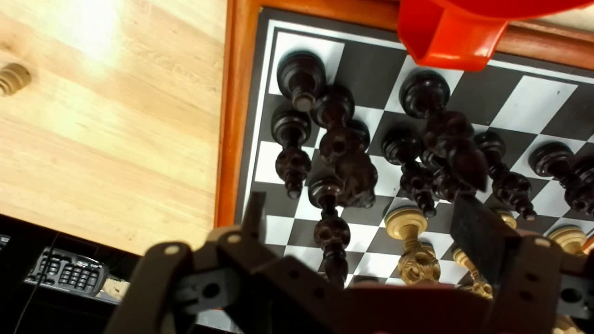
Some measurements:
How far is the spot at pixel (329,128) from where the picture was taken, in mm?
roughly 208mm

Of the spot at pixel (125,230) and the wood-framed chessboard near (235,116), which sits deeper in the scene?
the spot at pixel (125,230)

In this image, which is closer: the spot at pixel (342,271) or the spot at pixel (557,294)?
the spot at pixel (557,294)

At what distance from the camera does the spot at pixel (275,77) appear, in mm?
roughly 213mm

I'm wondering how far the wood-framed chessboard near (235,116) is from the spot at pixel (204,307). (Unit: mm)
roughly 149mm

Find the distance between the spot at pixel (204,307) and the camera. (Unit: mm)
roughly 113mm

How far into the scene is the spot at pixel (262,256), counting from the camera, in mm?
roughly 103mm

